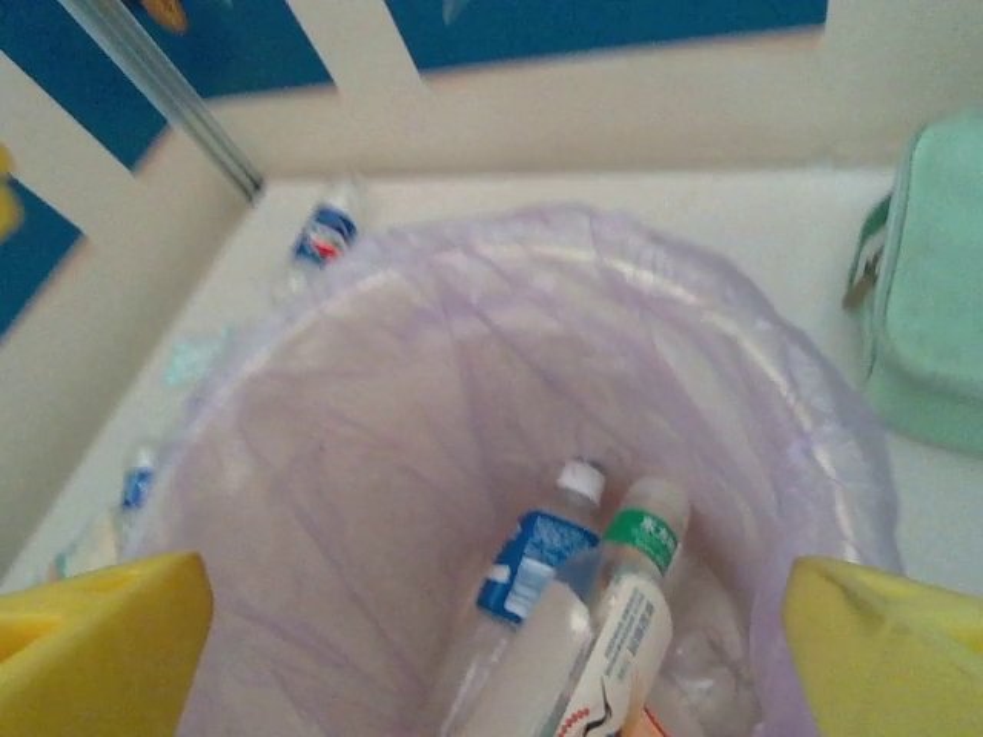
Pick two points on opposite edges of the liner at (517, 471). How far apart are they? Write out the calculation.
True size: about 27.2 cm
Endpoints: (158, 471), (890, 471)
Size in pixels = 890 - 158 = 732 px
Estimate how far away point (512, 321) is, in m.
0.285
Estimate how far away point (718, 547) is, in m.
0.369
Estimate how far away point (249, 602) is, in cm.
27.6
